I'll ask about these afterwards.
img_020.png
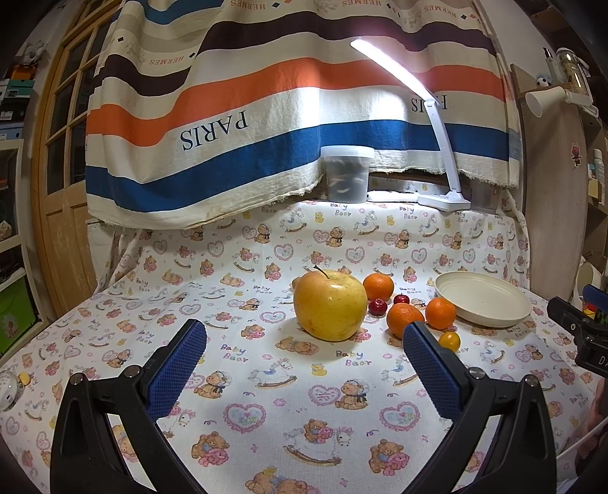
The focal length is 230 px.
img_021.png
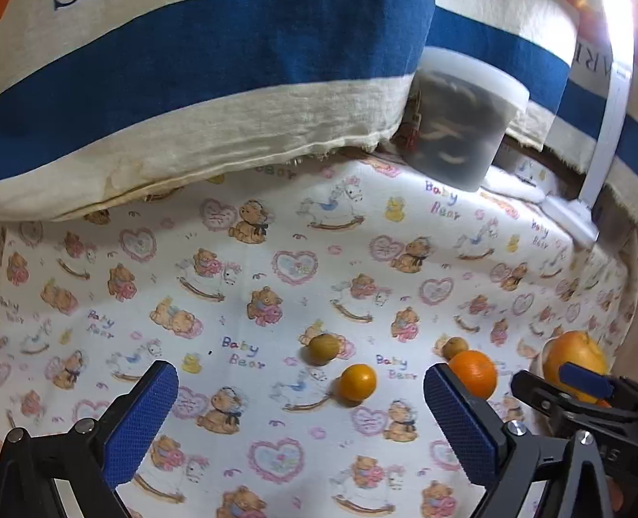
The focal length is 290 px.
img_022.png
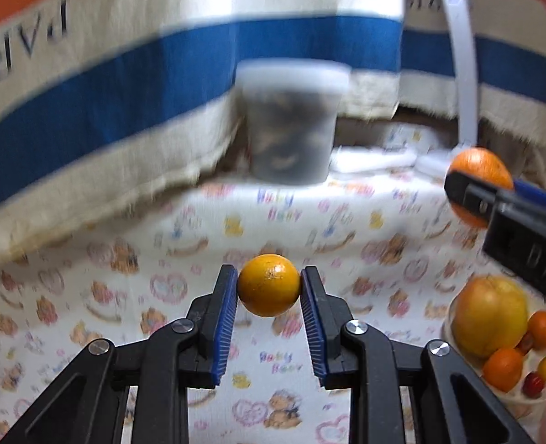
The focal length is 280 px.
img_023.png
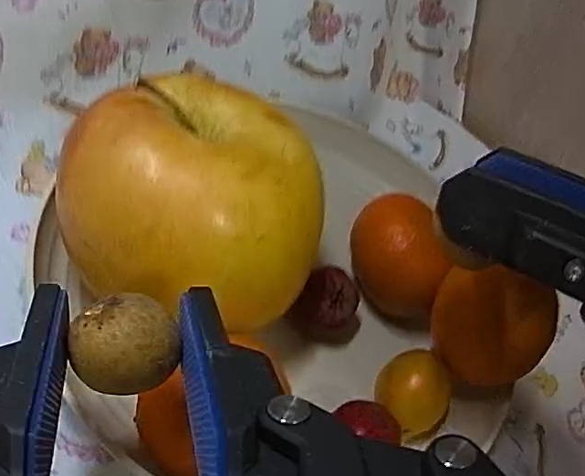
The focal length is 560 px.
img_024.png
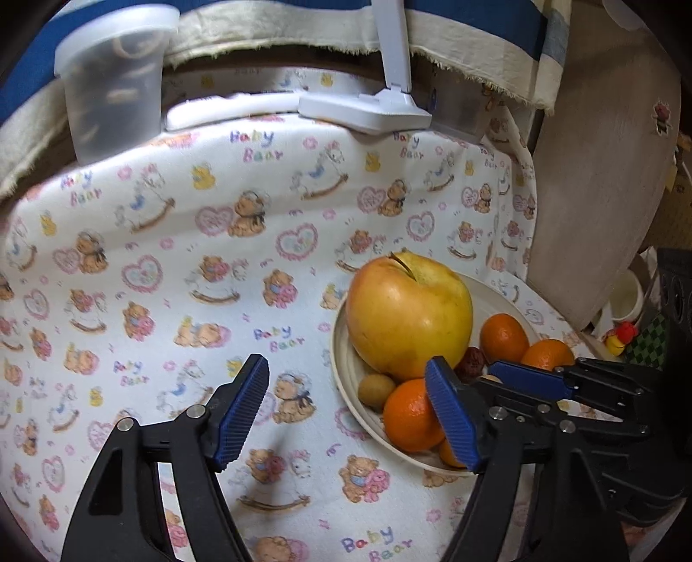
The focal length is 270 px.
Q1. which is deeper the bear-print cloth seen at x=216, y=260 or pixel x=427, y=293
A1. the bear-print cloth seen at x=216, y=260

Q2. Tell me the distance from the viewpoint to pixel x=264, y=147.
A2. 15.8 centimeters

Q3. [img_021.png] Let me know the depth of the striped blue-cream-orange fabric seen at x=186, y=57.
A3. 11.4 centimeters

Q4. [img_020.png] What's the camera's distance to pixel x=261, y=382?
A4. 19.7 centimeters

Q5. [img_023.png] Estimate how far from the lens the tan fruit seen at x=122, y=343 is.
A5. 10.8 centimeters

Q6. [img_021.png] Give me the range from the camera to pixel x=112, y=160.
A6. 12.8 centimeters

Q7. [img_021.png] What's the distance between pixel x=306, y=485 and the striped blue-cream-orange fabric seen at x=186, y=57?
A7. 25.6 centimeters

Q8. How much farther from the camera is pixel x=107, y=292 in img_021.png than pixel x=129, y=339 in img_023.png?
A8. 10.4 centimeters

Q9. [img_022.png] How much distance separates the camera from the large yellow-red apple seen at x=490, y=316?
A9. 19.0 centimeters

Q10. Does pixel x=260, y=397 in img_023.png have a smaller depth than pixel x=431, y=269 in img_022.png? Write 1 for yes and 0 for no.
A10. 1

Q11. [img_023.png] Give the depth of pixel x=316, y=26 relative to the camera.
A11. 29.4 centimeters

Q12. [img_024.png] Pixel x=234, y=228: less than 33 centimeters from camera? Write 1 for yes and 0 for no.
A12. 1

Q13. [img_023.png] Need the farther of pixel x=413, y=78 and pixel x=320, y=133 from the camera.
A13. pixel x=413, y=78

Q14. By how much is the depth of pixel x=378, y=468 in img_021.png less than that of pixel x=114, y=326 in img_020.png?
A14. 10.0 centimeters

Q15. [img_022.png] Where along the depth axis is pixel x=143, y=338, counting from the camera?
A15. 24.4 centimeters

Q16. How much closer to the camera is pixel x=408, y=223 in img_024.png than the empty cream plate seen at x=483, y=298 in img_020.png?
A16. 5.6 centimeters

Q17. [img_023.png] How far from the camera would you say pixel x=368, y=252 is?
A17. 21.8 centimeters

